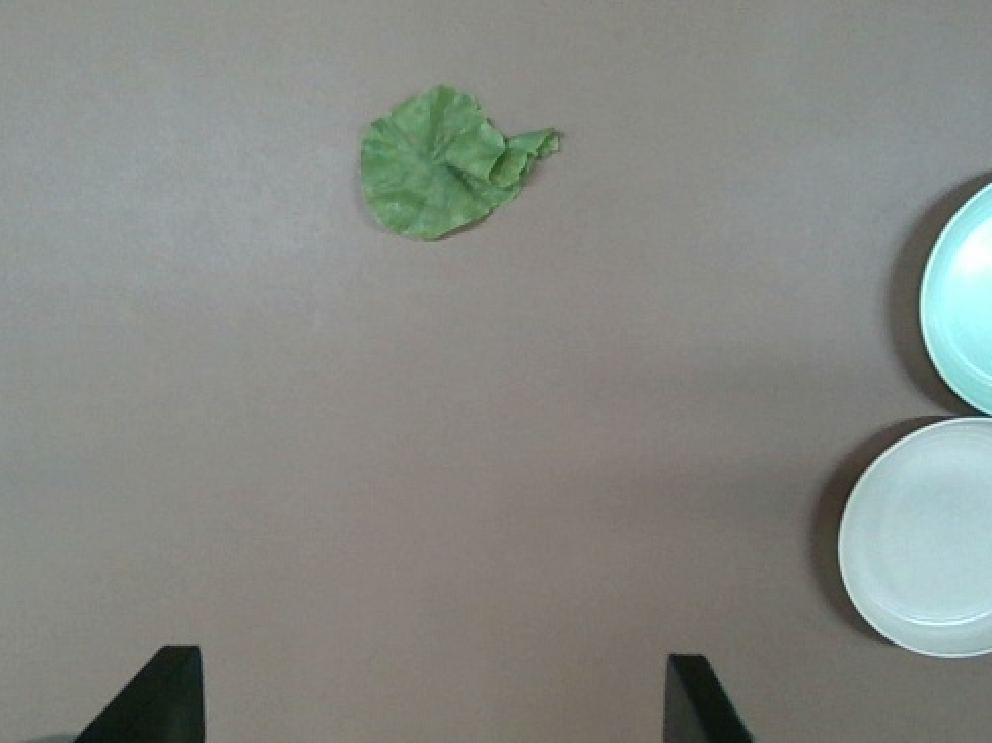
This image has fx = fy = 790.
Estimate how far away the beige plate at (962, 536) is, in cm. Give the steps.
Real size ≈ 19.6 cm
Edges: (963, 419), (963, 656)
Size in the image = 656 − 419 = 237 px
Depth = focal length × real size / size in the image = 790 × 19.6 / 237 = 65.3 cm
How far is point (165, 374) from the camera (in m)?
0.630
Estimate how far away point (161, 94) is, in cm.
59.7
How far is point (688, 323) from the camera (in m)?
0.618
